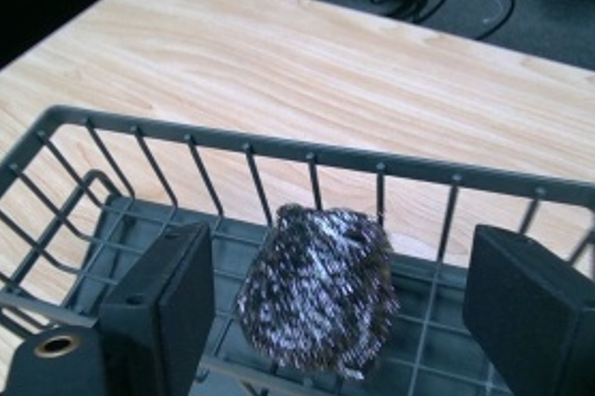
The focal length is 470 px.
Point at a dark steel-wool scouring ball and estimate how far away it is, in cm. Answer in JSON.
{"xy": [317, 305], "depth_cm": 14.4}
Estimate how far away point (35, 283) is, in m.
0.28
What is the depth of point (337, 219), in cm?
14.9
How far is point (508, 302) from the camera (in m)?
0.09
